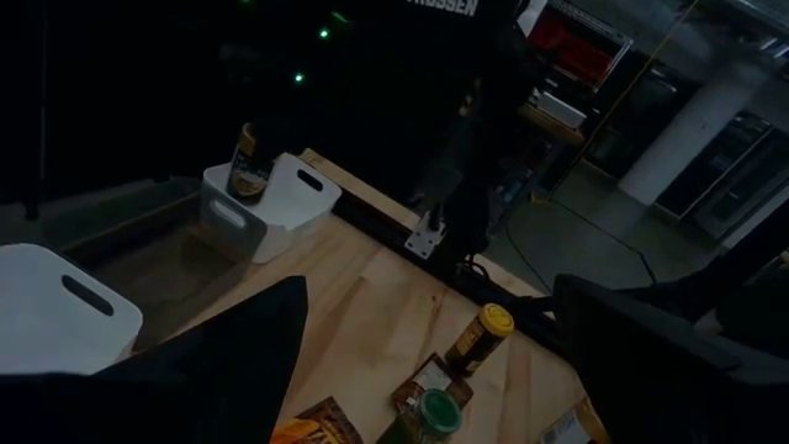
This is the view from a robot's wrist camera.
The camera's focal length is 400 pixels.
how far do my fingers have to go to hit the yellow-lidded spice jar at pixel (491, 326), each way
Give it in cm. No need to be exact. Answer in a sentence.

Travel 11 centimetres right, 25 centimetres down and 36 centimetres forward.

